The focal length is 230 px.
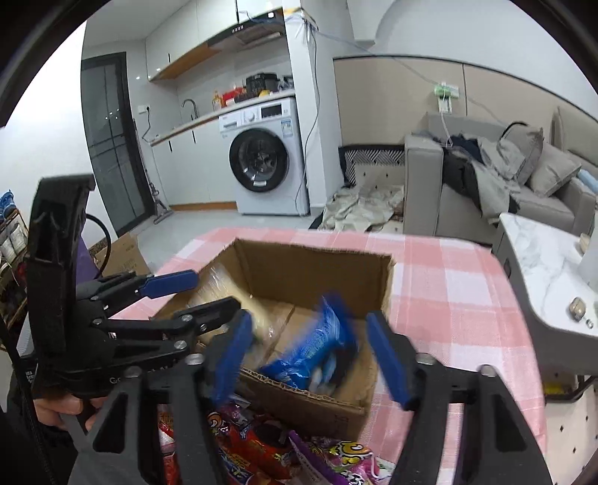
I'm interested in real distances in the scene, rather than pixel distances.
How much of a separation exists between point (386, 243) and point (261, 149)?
1.568 m

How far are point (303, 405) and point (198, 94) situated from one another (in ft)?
10.202

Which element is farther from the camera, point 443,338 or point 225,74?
point 225,74

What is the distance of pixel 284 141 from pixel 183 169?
1340 mm

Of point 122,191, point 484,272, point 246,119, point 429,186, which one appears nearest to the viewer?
point 484,272

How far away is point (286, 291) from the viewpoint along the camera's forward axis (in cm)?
32.6

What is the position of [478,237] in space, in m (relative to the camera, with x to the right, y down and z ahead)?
(1.036, -0.130, 1.130)

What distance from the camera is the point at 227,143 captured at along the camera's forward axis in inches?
66.02

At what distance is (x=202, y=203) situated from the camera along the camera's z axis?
2.298m

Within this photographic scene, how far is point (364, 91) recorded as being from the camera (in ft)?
5.111

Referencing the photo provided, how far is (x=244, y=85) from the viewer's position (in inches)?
70.97

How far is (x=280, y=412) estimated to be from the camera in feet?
0.531

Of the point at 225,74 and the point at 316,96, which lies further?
the point at 225,74

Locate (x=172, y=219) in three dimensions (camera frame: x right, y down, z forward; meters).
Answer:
(-1.638, -0.472, 2.363)

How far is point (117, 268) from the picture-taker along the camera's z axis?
3.873ft

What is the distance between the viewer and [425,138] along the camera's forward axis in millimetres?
1333

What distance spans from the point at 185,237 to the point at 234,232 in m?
1.627
